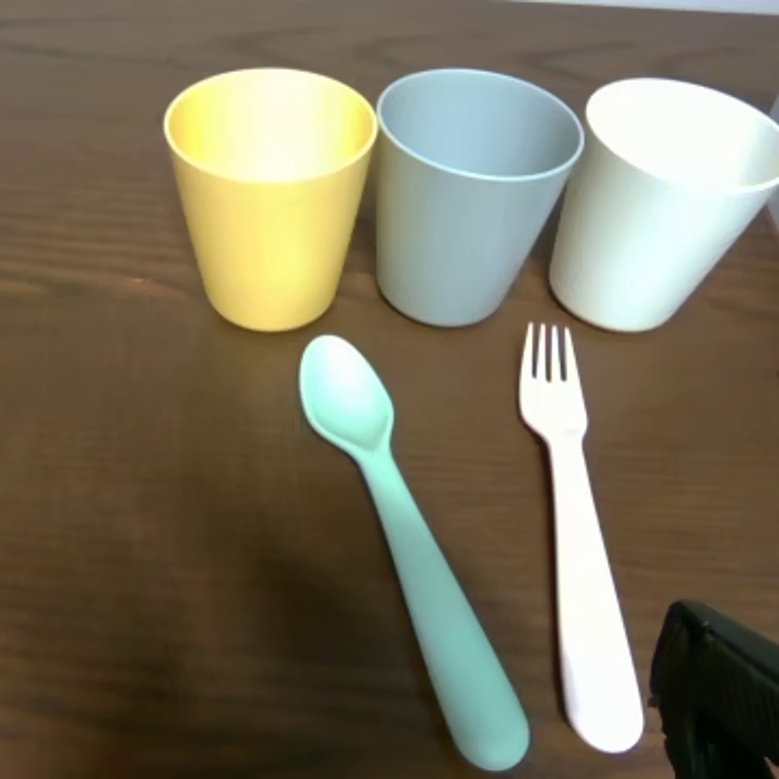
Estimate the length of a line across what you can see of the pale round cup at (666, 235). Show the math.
True size ≈ 9.9 cm
Opposite edges: (644, 329), (702, 86)
Size in the image = √((702 − 644)² + (329 − 86)²) = 250 px
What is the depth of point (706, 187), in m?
0.238
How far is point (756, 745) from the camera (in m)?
0.069
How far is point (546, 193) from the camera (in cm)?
24.7
